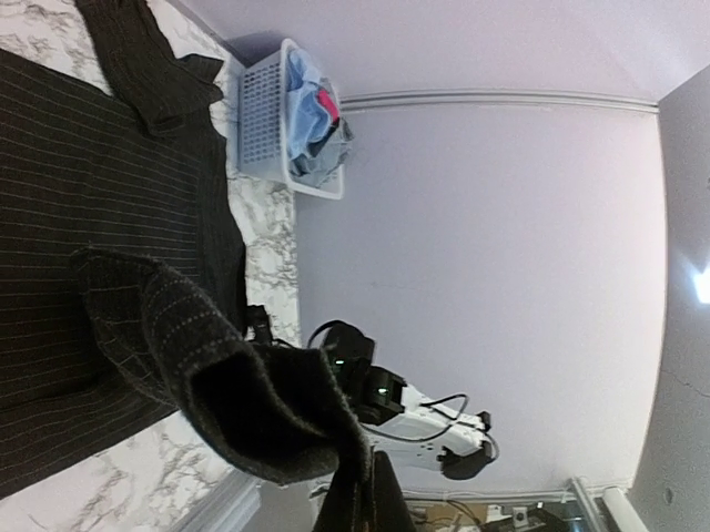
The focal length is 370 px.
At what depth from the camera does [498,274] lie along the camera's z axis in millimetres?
833

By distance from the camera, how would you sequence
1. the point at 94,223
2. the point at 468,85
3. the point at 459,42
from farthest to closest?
the point at 468,85 > the point at 459,42 > the point at 94,223

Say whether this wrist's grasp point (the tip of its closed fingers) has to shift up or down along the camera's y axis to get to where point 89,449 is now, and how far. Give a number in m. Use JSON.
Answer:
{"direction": "down", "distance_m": 0.120}

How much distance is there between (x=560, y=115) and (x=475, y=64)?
284 millimetres

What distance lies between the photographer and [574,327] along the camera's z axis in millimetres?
800

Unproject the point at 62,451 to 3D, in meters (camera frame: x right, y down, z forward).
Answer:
(-0.276, 0.164, 0.241)

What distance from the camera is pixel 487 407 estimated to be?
0.85 meters

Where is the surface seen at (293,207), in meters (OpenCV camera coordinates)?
(-0.160, -0.153, 0.854)

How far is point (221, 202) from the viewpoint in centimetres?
53.3

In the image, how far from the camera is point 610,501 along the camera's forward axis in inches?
27.75

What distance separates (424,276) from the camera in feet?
2.84

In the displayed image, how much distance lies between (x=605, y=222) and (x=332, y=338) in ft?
2.38

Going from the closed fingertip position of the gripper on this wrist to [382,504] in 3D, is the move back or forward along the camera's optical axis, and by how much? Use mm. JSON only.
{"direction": "back", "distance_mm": 27}

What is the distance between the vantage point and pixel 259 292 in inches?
26.61

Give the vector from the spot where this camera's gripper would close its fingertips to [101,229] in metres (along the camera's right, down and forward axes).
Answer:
(-0.267, -0.097, 0.224)

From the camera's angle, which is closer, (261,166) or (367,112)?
(261,166)

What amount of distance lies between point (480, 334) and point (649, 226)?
52.4cm

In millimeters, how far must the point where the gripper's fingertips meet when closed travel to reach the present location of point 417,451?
570

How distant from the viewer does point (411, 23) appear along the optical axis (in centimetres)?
53.0

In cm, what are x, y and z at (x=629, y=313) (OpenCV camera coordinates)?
(66.8, 9.9, 76.8)

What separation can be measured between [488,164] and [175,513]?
0.91 m

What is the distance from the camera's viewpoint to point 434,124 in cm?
84.9

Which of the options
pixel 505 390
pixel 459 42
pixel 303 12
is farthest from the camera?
pixel 505 390

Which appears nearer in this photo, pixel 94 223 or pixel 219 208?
pixel 94 223

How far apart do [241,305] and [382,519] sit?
21.20 inches

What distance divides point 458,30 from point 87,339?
697mm

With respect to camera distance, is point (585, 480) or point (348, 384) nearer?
point (348, 384)
